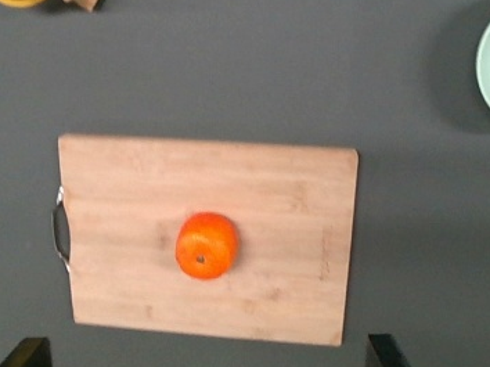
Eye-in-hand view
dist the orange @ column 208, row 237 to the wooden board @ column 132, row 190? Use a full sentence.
Going straight from the orange @ column 208, row 237 to the wooden board @ column 132, row 190 covers 113 mm.

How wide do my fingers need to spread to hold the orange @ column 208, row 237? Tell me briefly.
The orange @ column 208, row 237 has a width of 64 mm.

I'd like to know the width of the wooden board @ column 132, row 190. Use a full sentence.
Edge to edge, the wooden board @ column 132, row 190 spans 324 mm.

